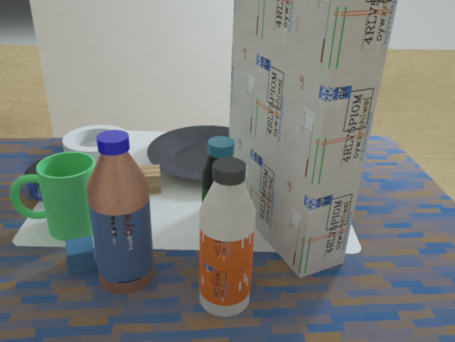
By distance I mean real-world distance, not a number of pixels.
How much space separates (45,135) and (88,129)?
2206 millimetres

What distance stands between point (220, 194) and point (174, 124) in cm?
176.7

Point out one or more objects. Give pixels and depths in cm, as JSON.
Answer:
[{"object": "mug", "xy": [60, 194], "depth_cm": 50.7}, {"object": "bottle", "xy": [120, 216], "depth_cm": 42.0}]

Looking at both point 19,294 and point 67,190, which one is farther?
point 67,190

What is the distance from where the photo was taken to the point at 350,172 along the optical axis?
1.485 ft

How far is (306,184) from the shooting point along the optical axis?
447mm

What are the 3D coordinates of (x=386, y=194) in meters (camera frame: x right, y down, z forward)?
(0.242, 0.035, 0.665)

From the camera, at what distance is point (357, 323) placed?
1.454ft

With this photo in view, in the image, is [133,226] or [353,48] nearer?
[353,48]

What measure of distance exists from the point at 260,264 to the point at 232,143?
0.486 ft

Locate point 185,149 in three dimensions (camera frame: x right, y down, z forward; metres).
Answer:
(-0.074, -0.038, 0.766)

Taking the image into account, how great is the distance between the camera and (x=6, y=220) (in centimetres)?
57.5

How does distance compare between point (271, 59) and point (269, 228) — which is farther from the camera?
point (269, 228)

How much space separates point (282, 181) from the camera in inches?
19.30

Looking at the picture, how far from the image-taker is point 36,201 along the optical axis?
61.7cm

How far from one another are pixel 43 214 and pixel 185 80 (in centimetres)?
154.7

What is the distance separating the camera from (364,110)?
0.421 metres

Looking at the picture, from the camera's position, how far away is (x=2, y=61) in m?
4.203
